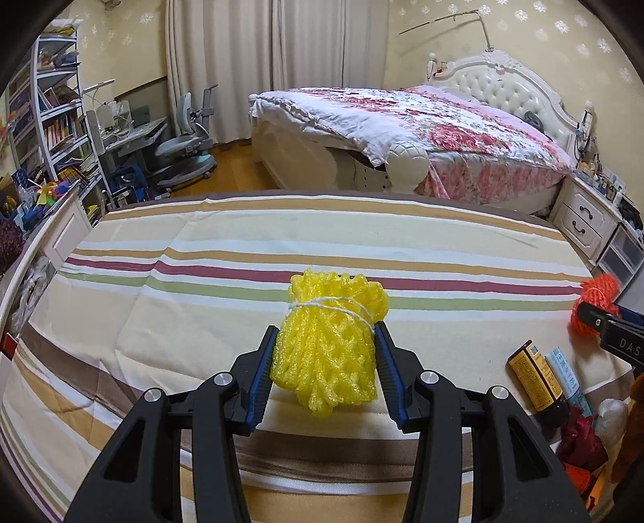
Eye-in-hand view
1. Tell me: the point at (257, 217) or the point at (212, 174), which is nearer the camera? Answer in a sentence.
The point at (257, 217) is in front.
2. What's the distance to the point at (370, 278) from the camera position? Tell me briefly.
Maybe 195 mm.
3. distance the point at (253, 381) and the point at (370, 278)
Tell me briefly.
Straight line: 137 mm.
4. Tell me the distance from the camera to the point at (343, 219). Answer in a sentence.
The camera is 252 mm from the point at (343, 219).
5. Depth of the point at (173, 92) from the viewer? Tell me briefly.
Approximately 1573 mm.
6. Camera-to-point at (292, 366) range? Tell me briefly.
About 91 mm from the camera.
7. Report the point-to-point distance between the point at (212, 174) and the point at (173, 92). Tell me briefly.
roughly 1055 mm
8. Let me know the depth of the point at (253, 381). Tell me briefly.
75 mm from the camera.
